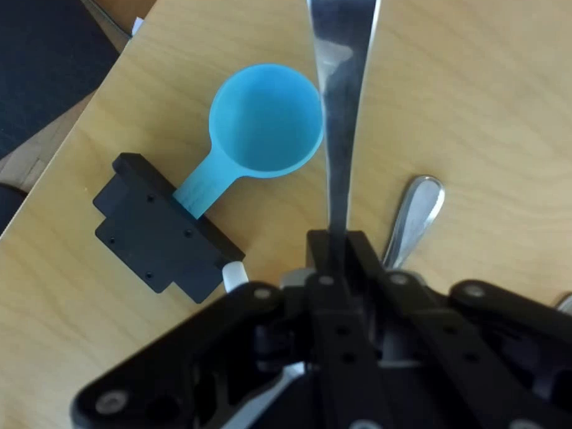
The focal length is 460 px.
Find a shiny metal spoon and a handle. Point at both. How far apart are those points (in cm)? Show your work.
Shiny metal spoon: pixel (423, 196), depth ≈ 31.3 cm
Handle: pixel (213, 175), depth ≈ 28.2 cm
Gap in the image plane ≈ 14.2 cm
Depth gap = 31.3 − 28.2 = 3.1 cm
Distance = √(gap in the image plane² + depth gap²) = √(14.2² + 3.1²) = 14.5 cm
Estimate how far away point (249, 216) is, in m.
0.319
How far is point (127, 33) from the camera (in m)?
1.089
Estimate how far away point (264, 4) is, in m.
0.319
